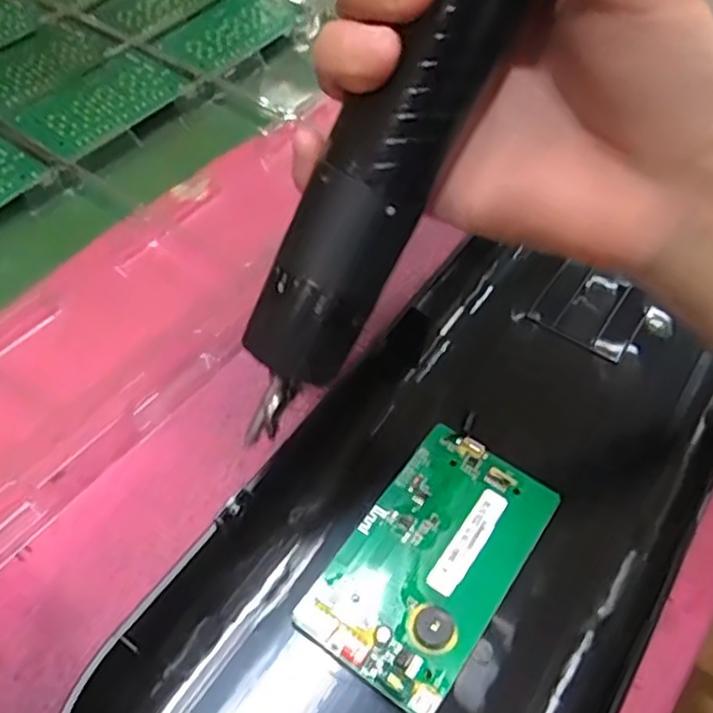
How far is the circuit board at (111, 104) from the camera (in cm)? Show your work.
Endpoints: (36, 141), (165, 66)
Physical size ≈ 9.6 cm
Apparent size = √((165 − 36)² + (141 − 66)²) = 149 px
Focal length ≈ 680 px
Distance = focal length × physical size / apparent size = 680 × 9.6 / 149 = 43.8 cm
